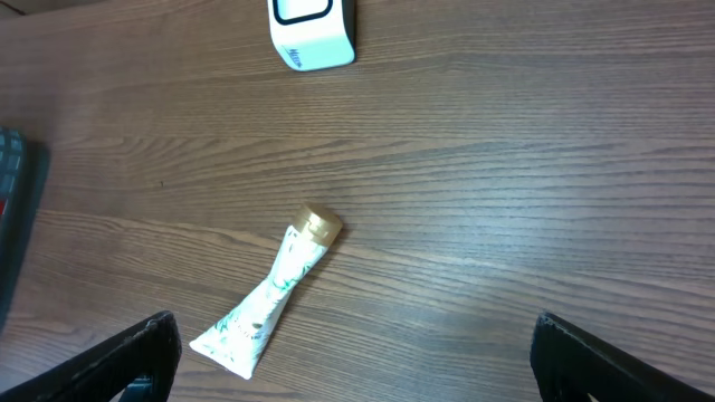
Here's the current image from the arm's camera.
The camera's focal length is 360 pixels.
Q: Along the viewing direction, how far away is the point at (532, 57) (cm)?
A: 37.0 cm
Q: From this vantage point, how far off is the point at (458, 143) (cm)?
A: 38.0 cm
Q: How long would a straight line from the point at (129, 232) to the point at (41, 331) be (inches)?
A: 8.3 in
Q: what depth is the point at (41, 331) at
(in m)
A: 0.538 m
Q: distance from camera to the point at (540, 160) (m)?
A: 0.349 m
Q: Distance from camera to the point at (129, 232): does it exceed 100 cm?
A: no
